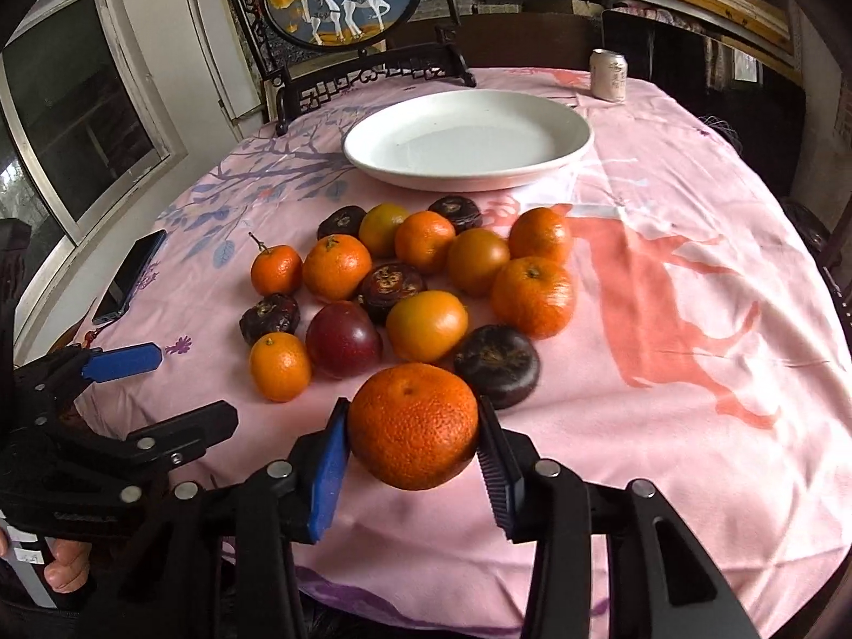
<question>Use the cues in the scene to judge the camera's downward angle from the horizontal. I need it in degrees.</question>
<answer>about 50 deg</answer>
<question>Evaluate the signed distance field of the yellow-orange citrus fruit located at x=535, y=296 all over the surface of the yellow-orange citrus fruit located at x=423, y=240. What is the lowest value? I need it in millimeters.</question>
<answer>about 43 millimeters</answer>
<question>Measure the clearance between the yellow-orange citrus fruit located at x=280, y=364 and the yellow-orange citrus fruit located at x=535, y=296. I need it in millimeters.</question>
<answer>about 95 millimeters</answer>
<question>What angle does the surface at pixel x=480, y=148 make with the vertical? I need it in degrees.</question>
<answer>about 88 deg</answer>
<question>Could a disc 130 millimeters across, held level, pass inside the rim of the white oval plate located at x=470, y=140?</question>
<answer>yes</answer>
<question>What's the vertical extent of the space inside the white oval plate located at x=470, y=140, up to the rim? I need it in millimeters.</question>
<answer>about 28 millimeters</answer>
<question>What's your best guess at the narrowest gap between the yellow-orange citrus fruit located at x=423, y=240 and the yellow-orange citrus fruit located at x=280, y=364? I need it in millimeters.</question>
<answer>about 78 millimeters</answer>
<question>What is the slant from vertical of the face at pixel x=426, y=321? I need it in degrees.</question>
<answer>about 66 deg</answer>
